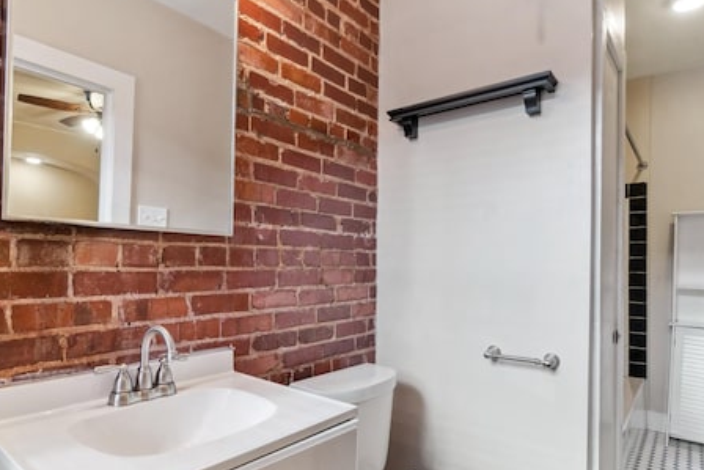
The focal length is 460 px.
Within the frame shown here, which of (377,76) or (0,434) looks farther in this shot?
(377,76)

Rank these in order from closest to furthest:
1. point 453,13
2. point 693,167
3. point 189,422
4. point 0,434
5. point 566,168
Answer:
point 0,434 → point 189,422 → point 566,168 → point 453,13 → point 693,167

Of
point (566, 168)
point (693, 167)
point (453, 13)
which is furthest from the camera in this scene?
point (693, 167)

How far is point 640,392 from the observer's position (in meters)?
3.56

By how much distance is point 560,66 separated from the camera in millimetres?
1714

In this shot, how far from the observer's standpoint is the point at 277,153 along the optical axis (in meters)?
1.61

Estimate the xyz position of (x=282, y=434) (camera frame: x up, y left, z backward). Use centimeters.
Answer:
(-41, 14, -91)

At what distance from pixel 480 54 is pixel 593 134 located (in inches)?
21.1

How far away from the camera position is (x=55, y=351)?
100 centimetres

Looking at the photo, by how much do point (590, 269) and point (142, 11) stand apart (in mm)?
1563

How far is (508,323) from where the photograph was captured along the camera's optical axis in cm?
174

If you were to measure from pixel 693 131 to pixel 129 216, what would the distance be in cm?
398

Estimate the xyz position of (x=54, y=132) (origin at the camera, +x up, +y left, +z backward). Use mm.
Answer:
(230, 676, -1021)

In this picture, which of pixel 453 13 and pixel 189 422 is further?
pixel 453 13

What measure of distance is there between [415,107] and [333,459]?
55.0 inches

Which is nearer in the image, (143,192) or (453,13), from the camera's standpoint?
(143,192)

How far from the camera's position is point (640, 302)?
3.68m

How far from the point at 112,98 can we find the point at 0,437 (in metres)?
0.82

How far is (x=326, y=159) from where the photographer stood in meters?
1.82

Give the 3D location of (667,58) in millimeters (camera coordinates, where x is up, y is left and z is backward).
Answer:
(1217, -2189, -3548)

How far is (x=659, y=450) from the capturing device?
10.4 feet

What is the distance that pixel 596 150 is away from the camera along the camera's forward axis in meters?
1.63

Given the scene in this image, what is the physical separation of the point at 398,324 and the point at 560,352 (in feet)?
2.09
